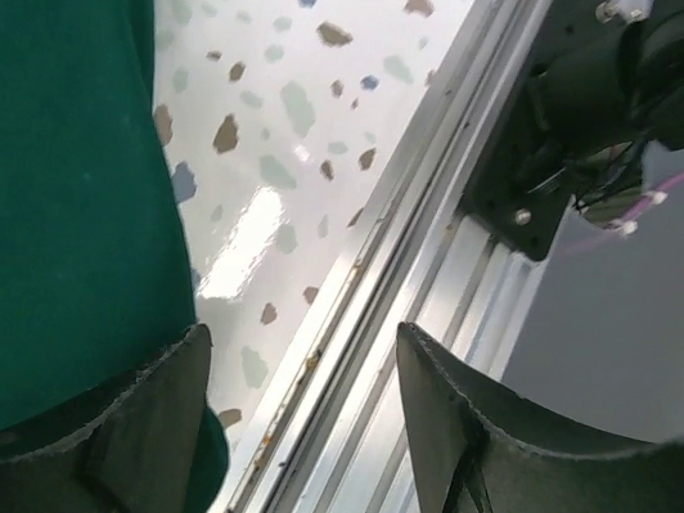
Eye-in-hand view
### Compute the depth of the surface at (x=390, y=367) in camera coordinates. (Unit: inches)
The surface at (x=390, y=367) lies at roughly 10.7 in from the camera.

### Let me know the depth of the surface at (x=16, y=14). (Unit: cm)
The depth of the surface at (x=16, y=14) is 14.4 cm.

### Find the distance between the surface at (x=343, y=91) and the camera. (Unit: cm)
Along the camera's viewing axis, the surface at (x=343, y=91) is 26.4 cm out.

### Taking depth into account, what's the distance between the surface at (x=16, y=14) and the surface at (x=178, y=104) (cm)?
The distance of the surface at (x=16, y=14) from the surface at (x=178, y=104) is about 8.2 cm.

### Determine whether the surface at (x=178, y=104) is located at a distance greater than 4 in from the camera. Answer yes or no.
Yes

